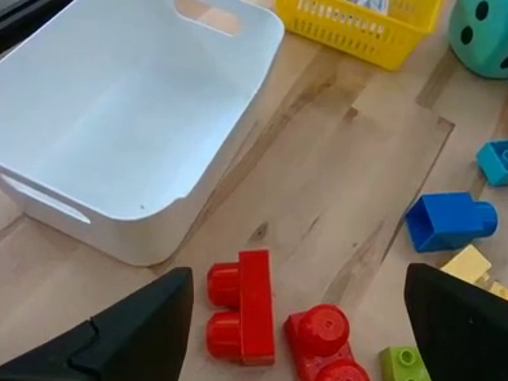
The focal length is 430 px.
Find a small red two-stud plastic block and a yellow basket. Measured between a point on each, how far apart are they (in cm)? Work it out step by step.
Small red two-stud plastic block: pixel (238, 330), depth ≈ 24.0 cm
Yellow basket: pixel (369, 34), depth ≈ 38.0 cm
Difference in the image plane ≈ 25.1 cm
Depth difference = 38.0 - 24.0 = 14.0 cm
Distance = √(difference in the image plane² + depth difference²) = √(25.1² + 14.0²) = 28.7 cm
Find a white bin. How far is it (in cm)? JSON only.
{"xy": [98, 123], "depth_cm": 33.3}
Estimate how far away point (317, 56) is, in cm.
41.1
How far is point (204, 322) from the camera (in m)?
0.27
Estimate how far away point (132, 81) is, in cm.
35.9
